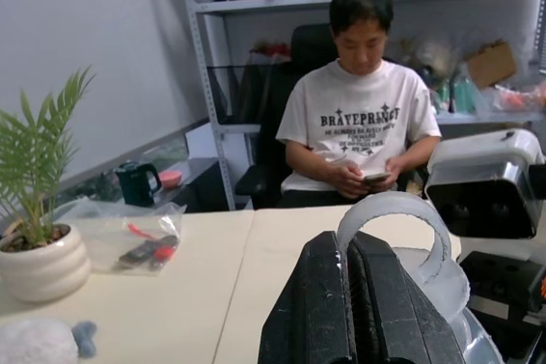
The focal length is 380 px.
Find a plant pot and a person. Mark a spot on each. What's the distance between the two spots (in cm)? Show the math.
Plant pot: at (40, 263), depth ≈ 46.7 cm
Person: at (358, 109), depth ≈ 121.0 cm
Difference across the image ≈ 63.9 cm
Depth difference = 121.0 - 46.7 = 74.3 cm
Distance = √(difference across the image² + depth difference²) = √(63.9² + 74.3²) = 98.0 cm
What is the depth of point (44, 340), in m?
0.340
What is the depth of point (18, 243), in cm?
48.0
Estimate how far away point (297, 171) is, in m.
1.261
